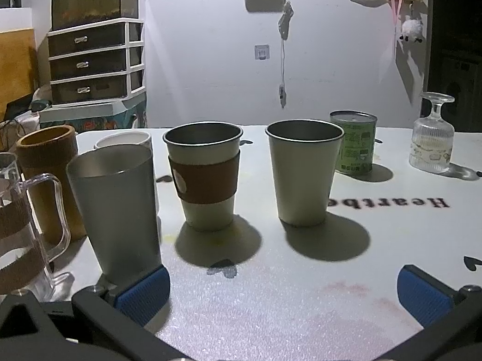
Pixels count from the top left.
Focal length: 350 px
what depth is the white cup at column 303, row 147 at
322 mm.

Set the gripper width for the white cup at column 303, row 147: how wide is it?
63 mm.

Of the green can and the grey metal cup at column 113, row 184, which sits deeper in the scene?
The green can.

real length of the white cup at column 303, row 147?
118 mm.

